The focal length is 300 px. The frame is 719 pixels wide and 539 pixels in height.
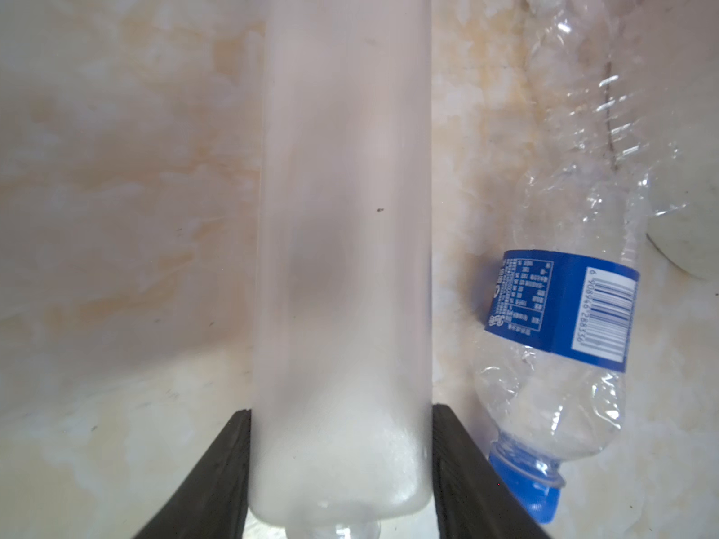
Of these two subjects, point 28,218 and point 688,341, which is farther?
point 688,341

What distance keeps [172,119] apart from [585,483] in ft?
1.002

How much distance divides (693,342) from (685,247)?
77 mm

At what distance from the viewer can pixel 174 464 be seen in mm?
125

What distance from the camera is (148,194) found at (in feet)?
0.399

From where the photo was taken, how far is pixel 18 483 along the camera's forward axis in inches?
4.17

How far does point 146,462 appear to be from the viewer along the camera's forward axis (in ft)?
0.397

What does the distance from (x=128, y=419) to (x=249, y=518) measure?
0.216 feet

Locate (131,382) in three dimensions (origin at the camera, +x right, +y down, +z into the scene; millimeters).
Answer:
(-94, 43, 119)

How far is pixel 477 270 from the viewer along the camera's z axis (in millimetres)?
180

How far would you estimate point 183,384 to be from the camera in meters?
0.126

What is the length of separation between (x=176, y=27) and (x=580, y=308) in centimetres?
21.2

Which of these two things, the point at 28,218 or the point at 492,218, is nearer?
the point at 28,218

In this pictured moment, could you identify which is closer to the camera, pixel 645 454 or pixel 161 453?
pixel 161 453

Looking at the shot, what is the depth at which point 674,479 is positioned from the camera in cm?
23.9

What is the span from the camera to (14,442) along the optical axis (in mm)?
105

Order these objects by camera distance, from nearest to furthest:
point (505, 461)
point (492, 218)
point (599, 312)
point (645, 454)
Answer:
1. point (599, 312)
2. point (505, 461)
3. point (492, 218)
4. point (645, 454)

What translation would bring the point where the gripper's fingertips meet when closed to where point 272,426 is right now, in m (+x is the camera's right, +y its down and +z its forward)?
(-0.015, -0.009, -0.018)

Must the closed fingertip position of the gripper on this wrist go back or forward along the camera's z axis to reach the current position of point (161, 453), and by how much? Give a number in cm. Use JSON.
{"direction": "forward", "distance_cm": 2.7}

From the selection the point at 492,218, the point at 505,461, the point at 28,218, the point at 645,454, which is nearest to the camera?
the point at 28,218

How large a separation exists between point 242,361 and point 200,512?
0.078 meters

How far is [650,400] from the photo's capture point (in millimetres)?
232

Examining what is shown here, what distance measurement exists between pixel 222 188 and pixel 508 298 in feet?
0.481

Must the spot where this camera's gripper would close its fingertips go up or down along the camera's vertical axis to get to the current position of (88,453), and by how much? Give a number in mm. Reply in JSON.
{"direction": "down", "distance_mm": 21}

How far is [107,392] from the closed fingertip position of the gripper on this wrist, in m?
0.096

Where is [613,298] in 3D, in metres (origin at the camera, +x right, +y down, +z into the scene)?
(0.106, 0.011, 0.137)

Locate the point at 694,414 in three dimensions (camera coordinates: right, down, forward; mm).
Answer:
(247, 100, 248)
